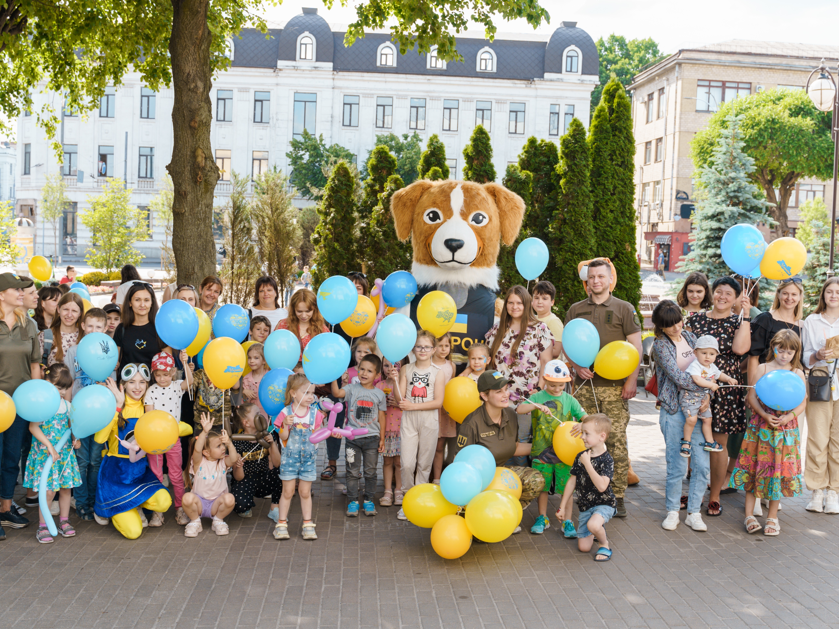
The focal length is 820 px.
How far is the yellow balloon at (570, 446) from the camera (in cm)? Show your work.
Endpoints: (569, 420), (569, 465)
Physical span ≈ 35.3 cm
Apparent span = 465 − 420 = 45 px
Depth = focal length × physical span ÷ apparent span = 820 × 35.3 ÷ 45 = 643.2 cm
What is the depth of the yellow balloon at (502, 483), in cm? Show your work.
Endpoints: (488, 484), (521, 494)
Physical span ≈ 25.7 cm
Apparent span = √((521 − 488)² + (494 − 484)²) = 34 px
Depth = focal length × physical span ÷ apparent span = 820 × 25.7 ÷ 34 = 619.8 cm
